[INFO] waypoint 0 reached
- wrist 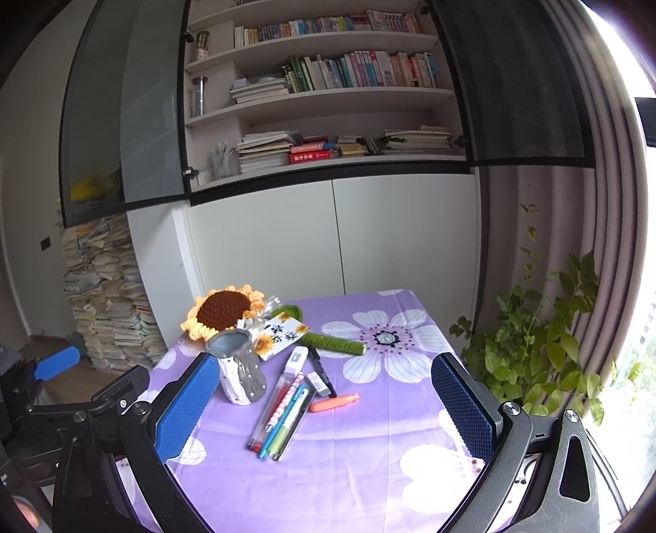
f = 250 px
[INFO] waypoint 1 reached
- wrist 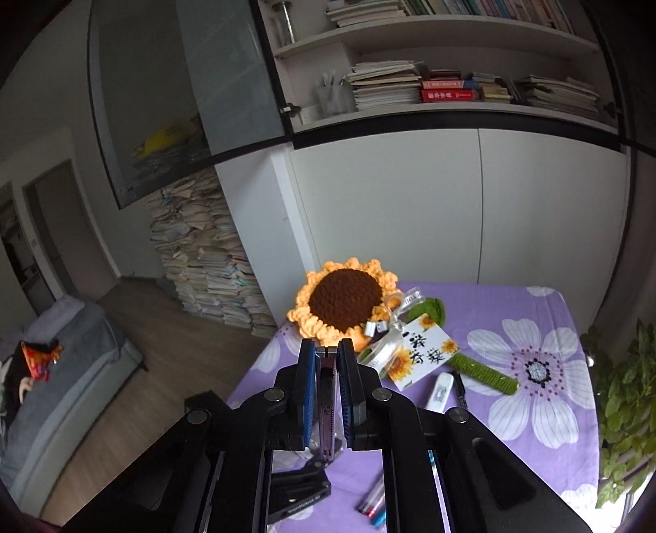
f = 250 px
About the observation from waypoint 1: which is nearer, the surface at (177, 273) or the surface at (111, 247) It looks like the surface at (177, 273) is nearer.
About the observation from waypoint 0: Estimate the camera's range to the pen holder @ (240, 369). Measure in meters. The camera is 0.314 m from the pen holder @ (240, 369).
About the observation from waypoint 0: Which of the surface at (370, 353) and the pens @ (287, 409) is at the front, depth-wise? The pens @ (287, 409) is closer.
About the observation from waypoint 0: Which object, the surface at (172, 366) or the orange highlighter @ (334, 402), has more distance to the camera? My answer is the surface at (172, 366).
